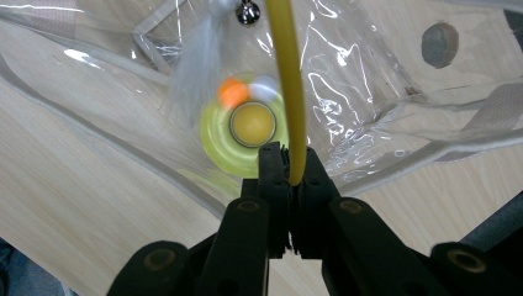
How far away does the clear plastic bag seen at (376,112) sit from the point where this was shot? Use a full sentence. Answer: From where the picture was taken, the clear plastic bag seen at (376,112) is about 31.8 cm away.
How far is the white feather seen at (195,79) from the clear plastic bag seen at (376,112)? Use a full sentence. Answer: Taking depth into account, the white feather seen at (195,79) and the clear plastic bag seen at (376,112) are 21.1 cm apart.
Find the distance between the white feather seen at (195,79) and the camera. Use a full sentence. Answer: The white feather seen at (195,79) lies at roughly 27.9 cm from the camera.
